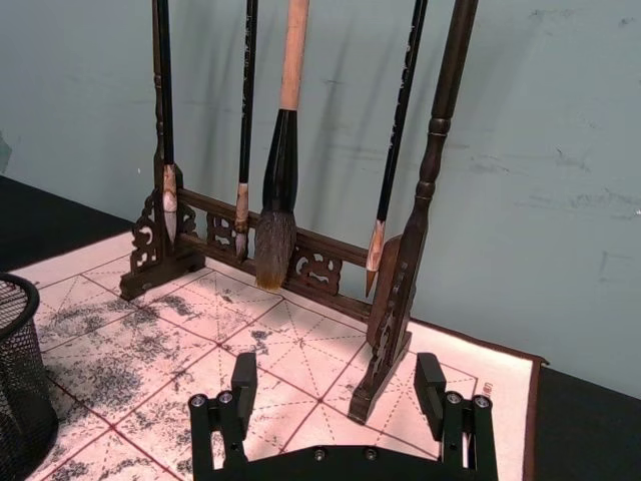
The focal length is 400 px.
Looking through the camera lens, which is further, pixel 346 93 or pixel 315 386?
pixel 346 93

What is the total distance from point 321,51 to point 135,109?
0.271 m

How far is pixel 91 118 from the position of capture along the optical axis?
21.42 inches

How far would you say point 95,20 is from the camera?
489 millimetres

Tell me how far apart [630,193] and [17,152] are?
2.699 feet

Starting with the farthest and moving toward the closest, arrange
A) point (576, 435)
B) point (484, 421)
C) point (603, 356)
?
point (603, 356)
point (576, 435)
point (484, 421)

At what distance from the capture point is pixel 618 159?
299 mm

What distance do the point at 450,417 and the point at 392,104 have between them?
296mm

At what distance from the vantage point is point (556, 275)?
1.117 feet

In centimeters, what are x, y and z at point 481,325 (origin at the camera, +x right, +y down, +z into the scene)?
(15.9, 8.2, 38.2)

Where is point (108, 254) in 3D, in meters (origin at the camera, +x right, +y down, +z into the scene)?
(-0.245, 0.016, 0.458)

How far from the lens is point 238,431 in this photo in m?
0.126

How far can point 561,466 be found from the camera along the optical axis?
0.257 metres

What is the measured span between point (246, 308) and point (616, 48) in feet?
1.204

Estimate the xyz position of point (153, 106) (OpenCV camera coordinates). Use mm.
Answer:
(-205, -168, 490)

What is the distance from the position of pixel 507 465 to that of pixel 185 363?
0.786 feet

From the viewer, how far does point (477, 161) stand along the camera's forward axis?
0.344 metres

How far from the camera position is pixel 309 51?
38.0cm

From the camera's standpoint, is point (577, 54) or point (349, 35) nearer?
point (577, 54)

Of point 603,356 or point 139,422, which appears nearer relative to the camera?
point 139,422

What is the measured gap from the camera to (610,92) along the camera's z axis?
0.952 feet

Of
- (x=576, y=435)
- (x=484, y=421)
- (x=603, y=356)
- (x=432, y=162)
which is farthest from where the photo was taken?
(x=603, y=356)

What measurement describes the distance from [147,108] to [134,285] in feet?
0.792
